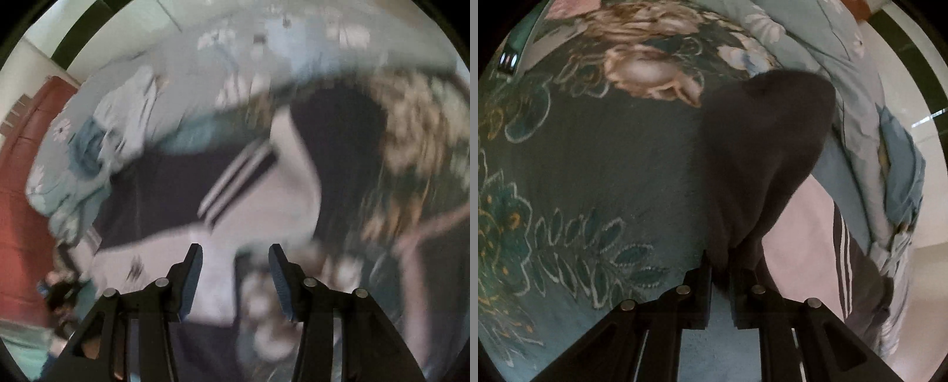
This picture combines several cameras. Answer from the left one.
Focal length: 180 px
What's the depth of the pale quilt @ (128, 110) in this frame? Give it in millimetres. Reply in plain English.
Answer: Roughly 404 millimeters.
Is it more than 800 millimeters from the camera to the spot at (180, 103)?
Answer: No
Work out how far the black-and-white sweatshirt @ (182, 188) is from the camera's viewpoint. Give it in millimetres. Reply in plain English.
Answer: Depth: 314 millimeters.
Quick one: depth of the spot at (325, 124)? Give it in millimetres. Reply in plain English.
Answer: That's 241 millimeters.
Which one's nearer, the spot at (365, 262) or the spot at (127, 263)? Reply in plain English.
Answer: Should be the spot at (365, 262).
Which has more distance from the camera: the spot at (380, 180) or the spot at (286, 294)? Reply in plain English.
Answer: The spot at (380, 180) is the farther one.
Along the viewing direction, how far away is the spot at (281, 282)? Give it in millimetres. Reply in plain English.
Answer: 88 millimeters from the camera.
